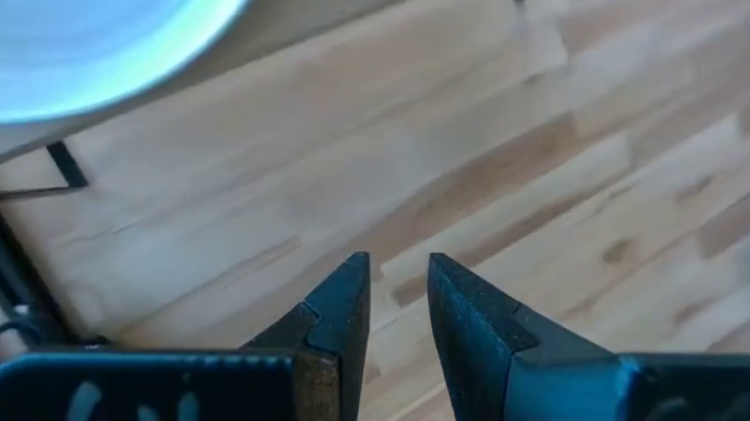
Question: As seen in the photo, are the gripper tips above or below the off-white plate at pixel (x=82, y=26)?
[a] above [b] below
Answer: [b] below

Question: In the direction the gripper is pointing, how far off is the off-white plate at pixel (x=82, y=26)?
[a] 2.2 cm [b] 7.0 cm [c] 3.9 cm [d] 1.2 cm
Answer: [b] 7.0 cm

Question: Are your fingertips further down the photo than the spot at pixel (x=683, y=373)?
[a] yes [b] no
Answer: [b] no

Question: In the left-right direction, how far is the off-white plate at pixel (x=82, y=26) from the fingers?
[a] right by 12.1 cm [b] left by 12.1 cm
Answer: [b] left by 12.1 cm

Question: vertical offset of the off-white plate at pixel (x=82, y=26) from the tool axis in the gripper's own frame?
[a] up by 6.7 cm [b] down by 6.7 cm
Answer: [a] up by 6.7 cm

